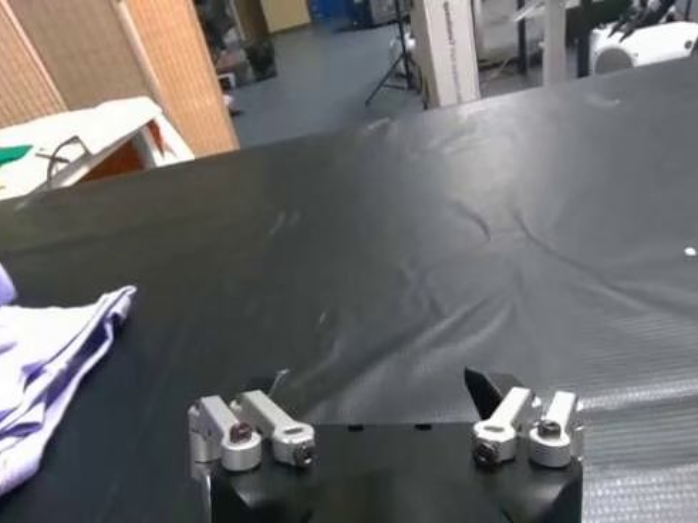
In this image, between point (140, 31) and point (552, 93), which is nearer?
point (552, 93)

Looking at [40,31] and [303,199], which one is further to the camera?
[40,31]

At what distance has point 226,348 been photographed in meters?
0.33

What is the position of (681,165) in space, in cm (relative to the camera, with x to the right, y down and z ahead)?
(27.0, -7.8, 37.2)

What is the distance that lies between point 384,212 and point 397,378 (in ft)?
0.65

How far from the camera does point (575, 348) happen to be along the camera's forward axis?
0.26 meters

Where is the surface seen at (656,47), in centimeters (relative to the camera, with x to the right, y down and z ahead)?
(154.4, -107.3, 231.5)

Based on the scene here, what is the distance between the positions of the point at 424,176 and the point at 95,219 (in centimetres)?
41.4

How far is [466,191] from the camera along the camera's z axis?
42.5 cm

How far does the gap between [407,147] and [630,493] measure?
1.375ft

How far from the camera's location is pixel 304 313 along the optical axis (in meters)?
0.34

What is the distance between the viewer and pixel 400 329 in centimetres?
30.3

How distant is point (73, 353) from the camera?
0.35 m

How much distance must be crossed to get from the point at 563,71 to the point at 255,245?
1311 millimetres

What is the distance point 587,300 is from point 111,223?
0.52 metres

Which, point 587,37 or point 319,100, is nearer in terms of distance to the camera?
point 587,37

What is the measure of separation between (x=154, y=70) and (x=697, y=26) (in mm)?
2642

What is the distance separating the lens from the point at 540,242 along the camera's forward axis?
339mm

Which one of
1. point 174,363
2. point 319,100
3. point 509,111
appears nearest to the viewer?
point 174,363

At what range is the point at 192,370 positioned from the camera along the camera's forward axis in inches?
12.62

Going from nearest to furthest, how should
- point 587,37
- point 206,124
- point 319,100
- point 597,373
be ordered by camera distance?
point 597,373 < point 587,37 < point 206,124 < point 319,100

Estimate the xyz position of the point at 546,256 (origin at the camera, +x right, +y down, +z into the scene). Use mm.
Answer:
(139, -3, 325)

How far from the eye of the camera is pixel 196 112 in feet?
8.50
